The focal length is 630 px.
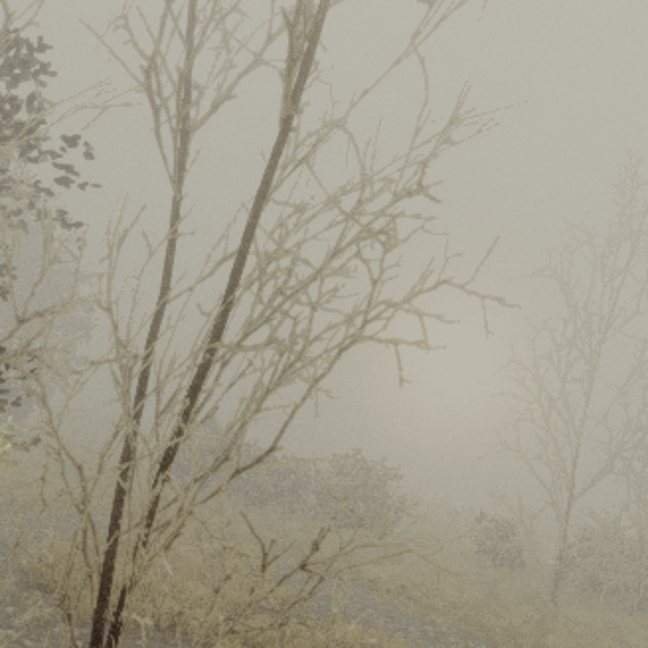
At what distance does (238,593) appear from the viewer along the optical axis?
1306cm

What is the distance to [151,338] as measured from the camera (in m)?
6.51

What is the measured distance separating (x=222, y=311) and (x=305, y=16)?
263 cm

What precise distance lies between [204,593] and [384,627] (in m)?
4.45

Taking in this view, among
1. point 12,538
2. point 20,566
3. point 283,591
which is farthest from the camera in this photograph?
point 12,538

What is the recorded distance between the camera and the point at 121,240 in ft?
23.7

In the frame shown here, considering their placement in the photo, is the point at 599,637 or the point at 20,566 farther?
the point at 599,637

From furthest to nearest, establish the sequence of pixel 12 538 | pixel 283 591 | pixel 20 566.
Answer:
pixel 12 538 → pixel 283 591 → pixel 20 566

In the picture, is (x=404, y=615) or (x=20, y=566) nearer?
(x=20, y=566)

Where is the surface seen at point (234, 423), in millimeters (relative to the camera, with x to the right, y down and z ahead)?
(-992, 1180, 7246)

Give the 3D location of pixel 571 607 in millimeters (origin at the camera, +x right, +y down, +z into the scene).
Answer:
(7610, 8707, 17881)

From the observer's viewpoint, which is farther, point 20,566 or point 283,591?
point 283,591

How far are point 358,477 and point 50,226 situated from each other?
67.8ft

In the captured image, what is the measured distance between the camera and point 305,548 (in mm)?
19924

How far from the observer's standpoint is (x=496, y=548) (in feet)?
80.2

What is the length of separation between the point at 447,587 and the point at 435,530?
12.5 m

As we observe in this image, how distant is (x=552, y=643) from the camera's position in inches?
541

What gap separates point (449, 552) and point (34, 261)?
21.9m

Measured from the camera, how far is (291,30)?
525 centimetres

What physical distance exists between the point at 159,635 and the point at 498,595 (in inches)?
479

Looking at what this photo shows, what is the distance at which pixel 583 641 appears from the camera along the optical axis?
49.5ft

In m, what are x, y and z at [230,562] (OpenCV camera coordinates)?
(-2.19, 5.76, 14.82)

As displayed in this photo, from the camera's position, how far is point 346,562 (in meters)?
19.8
